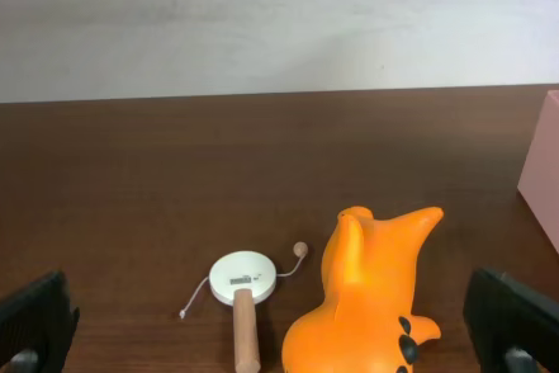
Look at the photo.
shift to point the jaws at the orange toy near 361,334: right by 4.5 cm; down by 10.4 cm
shift to point the jaws at the wooden handle near 245,336: left by 1.7 cm; down by 14.8 cm
camera-to-orange toy near 361,334 distance: 20.7 cm
the wooden handle near 245,336 distance from viewpoint: 25.7 cm
